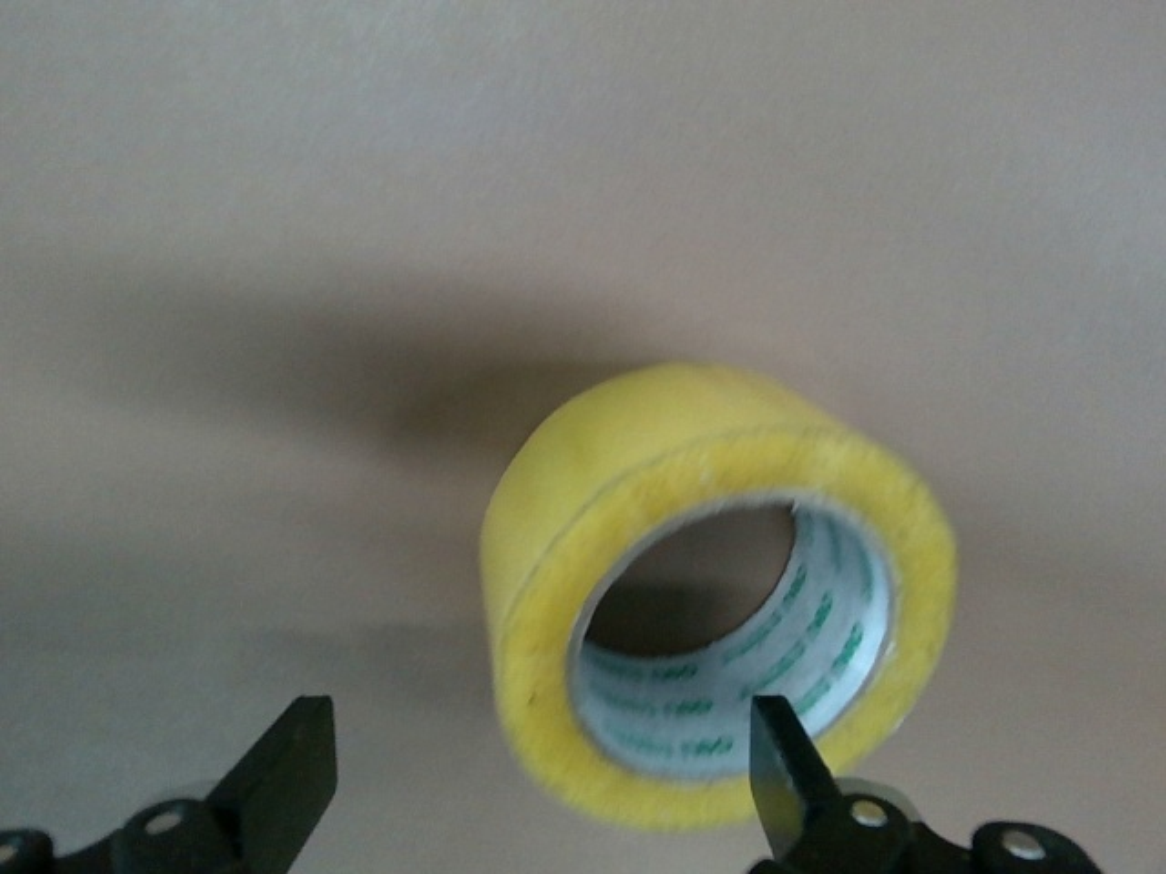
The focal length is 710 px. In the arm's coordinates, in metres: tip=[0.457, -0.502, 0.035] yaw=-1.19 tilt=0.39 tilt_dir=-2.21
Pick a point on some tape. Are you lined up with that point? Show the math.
Tape: at (638, 738)
Going straight down, the gripper lands at: (544, 712)
Gap right in the image ≈ 0.022 m
Gap up in the image ≈ -0.014 m
Image right, in the arm's axes = (cos(yaw), sin(yaw)) = (cos(-1.19), sin(-1.19)) = (0.372, -0.928)
Image up, in the arm's axes = (-sin(yaw), cos(yaw)) = (0.928, 0.372)
Move = gap right * image right + gap up * image up = 0.022 * (0.372, -0.928) + (-0.014) * (0.928, 0.372) = (-0.005, -0.026) m
Target = tip + move = (0.457, -0.502) + (-0.005, -0.026) = (0.452, -0.528) m
Distance to move = sqrt((-0.005)^2 + (-0.026)^2) = 0.026 m
Lined up (within 0.02 m)? 0.026 >= 0.02, so no
